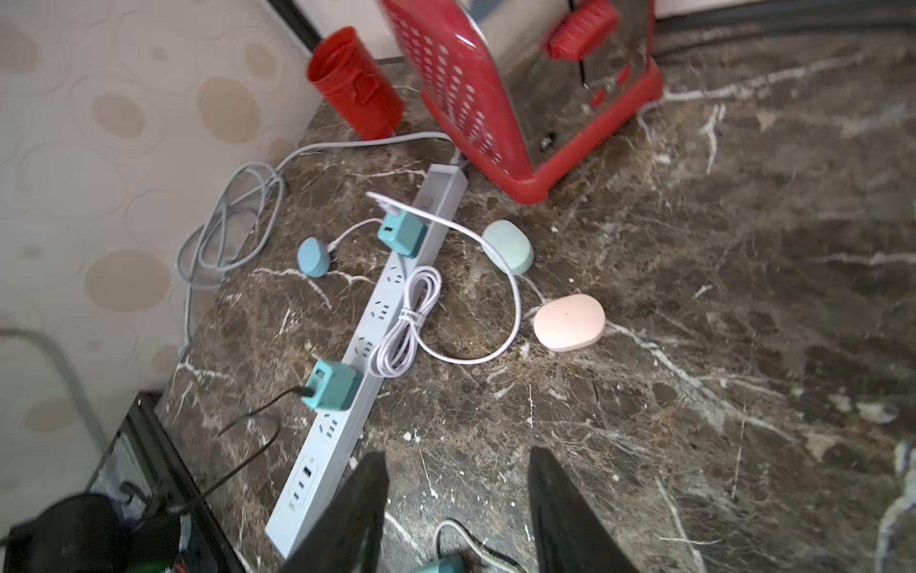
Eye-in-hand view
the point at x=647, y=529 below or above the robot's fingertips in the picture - Below.
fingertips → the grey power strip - 0.30 meters.
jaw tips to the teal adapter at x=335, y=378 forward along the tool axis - 0.18 meters.
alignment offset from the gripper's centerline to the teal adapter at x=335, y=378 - Left by 0.12 meters, then down by 0.13 meters.
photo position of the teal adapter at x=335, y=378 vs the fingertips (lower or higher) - Higher.
